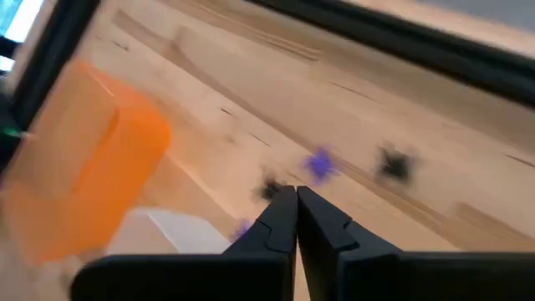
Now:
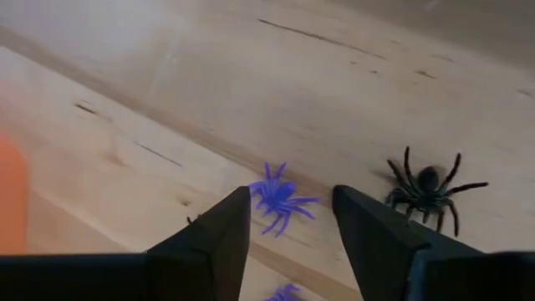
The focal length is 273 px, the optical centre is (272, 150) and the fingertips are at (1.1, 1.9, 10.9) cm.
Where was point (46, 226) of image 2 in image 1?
[163, 179]
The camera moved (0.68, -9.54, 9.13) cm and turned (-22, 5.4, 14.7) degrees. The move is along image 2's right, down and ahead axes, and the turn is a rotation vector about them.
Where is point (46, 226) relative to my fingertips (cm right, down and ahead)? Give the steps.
Same point in image 1: (163, 179)
Lens distortion: small
Corrected for the turn = (163, 179) rotated by (22, -5.4, -14.7) degrees = (128, 105)
Disparity in y = 105 - 226 = -121 px
Pixels from centre = 105 - 150 = -45 px
Depth = (focal length × move down - pixels from centre × move ahead) / disparity = (273 × (-9.54) - (-45) × 9.13) / (-121) = (-2604.42 - (-410.85)) / (-121) = -2193.57 / (-121) = 18.1 cm
Right of the camera ≈ -15.3 cm
Down from the camera ≈ 5.1 cm
Offset = (right, down, depth) - fingertips = (-15.3, 5.1, 18.1) - (1.1, 1.9, 10.9) = (-16.4, 3.2, 7.2) cm
Would closing now pinch that exact spot? no
